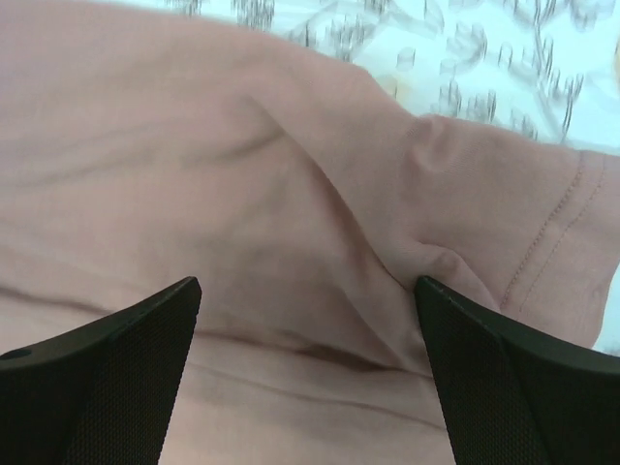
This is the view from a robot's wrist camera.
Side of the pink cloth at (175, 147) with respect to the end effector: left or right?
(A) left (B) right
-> (A)
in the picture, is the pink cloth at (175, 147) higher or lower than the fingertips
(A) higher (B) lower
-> (A)
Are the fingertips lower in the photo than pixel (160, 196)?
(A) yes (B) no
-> (A)
